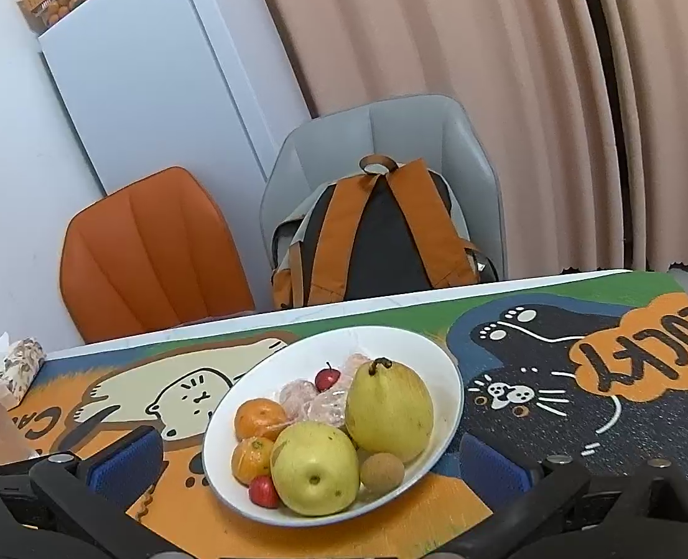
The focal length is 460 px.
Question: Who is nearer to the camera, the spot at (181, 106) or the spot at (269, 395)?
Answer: the spot at (269, 395)

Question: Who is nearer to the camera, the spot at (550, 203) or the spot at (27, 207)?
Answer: the spot at (27, 207)

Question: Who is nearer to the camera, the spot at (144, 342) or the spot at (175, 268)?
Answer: the spot at (144, 342)

